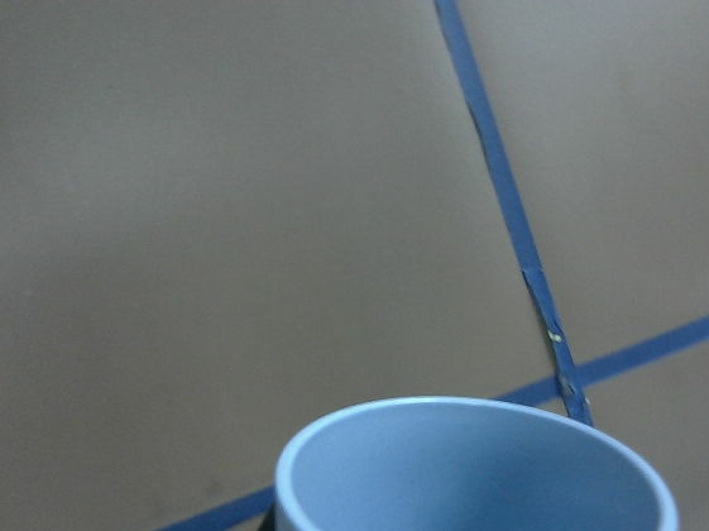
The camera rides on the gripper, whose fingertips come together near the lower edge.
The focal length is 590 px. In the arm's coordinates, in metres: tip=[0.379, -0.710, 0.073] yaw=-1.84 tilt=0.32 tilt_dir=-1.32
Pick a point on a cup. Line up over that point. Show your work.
Cup: at (425, 500)
Going straight down, the gripper lands at: (450, 516)
Error right in the picture ~ -0.011 m
Error up in the picture ~ 0.008 m
Picture right, in the arm's axes = (cos(yaw), sin(yaw)) = (cos(-1.84), sin(-1.84)) = (-0.266, -0.964)
Picture up, in the arm's axes = (-sin(yaw), cos(yaw)) = (0.964, -0.266)
Move = error right * picture right + error up * picture up = -0.011 * (-0.266, -0.964) + 0.008 * (0.964, -0.266) = (0.011, 0.008) m
Target = tip + move = (0.379, -0.710) + (0.011, 0.008) = (0.390, -0.702) m
Distance to move = sqrt(0.011**2 + 0.008**2) = 0.014 m
Lined up already (within 0.02 m)? 0.014 < 0.02, so yes
